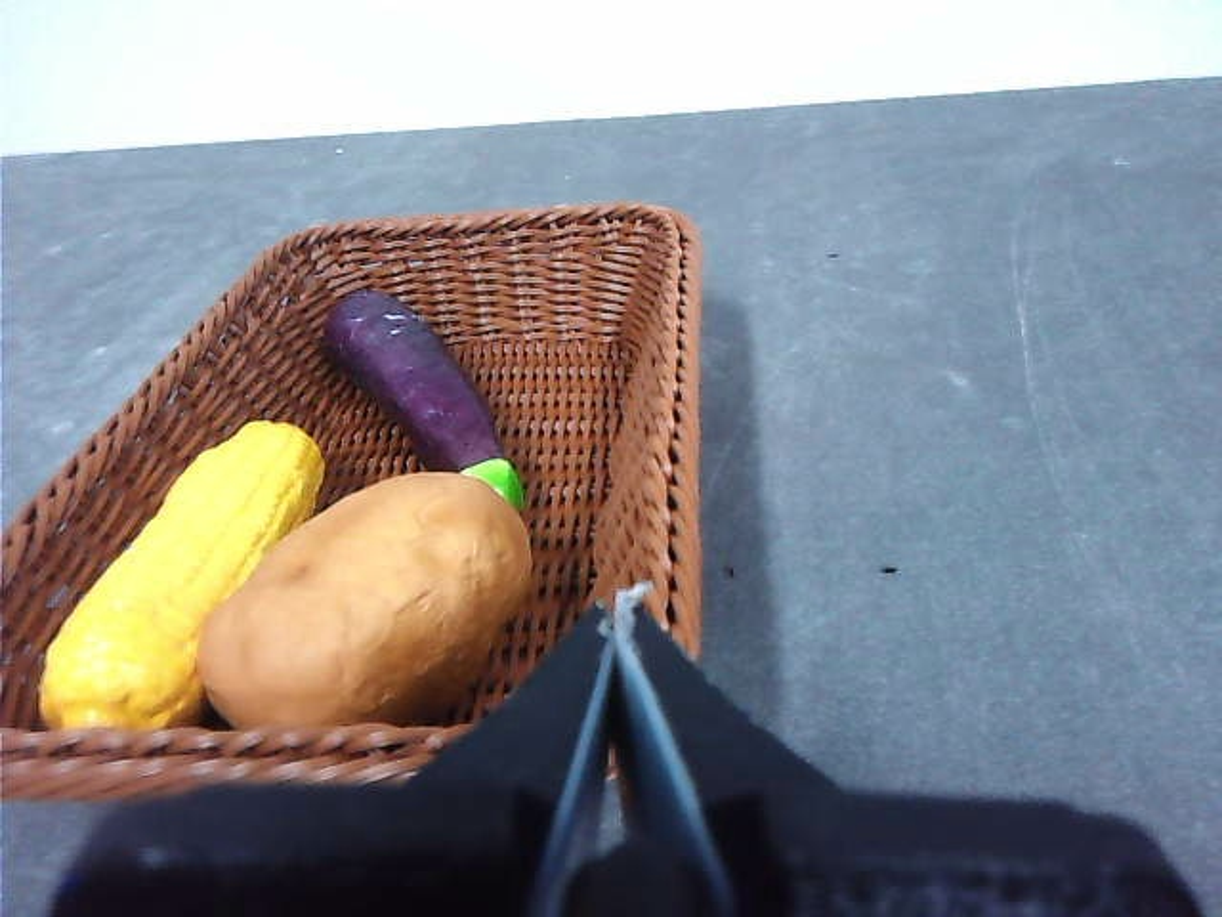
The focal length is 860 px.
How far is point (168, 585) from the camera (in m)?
0.230
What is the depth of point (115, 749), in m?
0.178
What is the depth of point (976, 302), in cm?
41.9
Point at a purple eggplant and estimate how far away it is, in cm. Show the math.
Position in the image: (411, 379)
Opposite edges: (403, 425), (463, 375)
Apparent size = sqrt((463 - 403)^2 + (425 - 375)^2) = 78 px
Actual size ≈ 2.9 cm
Depth = focal length * actual size / apparent size = 860 * 2.9 / 78 = 32.0 cm
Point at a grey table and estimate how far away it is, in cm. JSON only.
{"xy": [955, 383], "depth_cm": 36.8}
